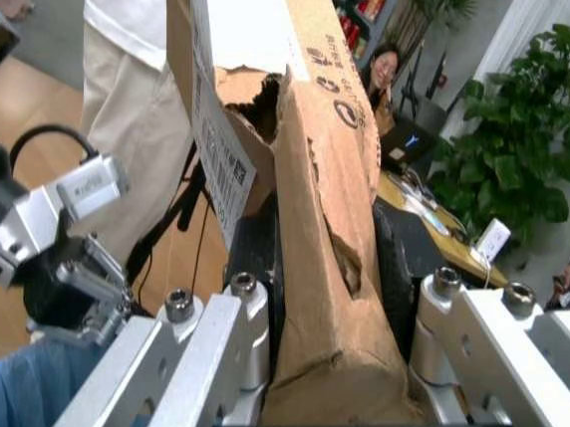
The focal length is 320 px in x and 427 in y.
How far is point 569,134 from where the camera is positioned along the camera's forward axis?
2131 millimetres

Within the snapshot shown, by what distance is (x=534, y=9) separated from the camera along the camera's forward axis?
91.00 inches

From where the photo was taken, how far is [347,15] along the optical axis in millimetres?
2474

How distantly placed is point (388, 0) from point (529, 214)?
1537mm

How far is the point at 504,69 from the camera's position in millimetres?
2444

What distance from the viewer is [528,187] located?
220.5 cm

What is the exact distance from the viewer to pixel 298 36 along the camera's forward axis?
14.0 cm

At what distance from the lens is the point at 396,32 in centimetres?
328.7

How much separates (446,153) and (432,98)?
3.146ft

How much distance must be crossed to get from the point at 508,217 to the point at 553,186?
0.385 metres

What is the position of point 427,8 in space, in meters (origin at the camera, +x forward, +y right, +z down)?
(3.175, 1.428, -1.536)

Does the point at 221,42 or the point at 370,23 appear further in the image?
the point at 370,23

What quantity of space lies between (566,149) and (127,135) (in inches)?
105.57

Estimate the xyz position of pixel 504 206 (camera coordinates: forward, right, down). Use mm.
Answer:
(2198, 1513, -36)

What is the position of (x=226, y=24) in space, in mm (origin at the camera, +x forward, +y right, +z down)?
(130, -24, -58)

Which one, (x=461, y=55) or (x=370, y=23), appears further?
(x=461, y=55)

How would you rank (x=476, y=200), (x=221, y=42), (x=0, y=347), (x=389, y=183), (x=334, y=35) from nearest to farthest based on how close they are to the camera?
(x=221, y=42) < (x=334, y=35) < (x=0, y=347) < (x=389, y=183) < (x=476, y=200)

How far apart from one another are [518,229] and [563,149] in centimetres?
48.5

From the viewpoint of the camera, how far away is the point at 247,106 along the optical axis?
0.392 ft

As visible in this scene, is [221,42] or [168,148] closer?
[221,42]

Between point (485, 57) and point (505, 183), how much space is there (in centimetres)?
83.4

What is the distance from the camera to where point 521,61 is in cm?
225.1

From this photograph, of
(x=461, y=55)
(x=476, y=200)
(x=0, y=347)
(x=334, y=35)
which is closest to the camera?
(x=334, y=35)
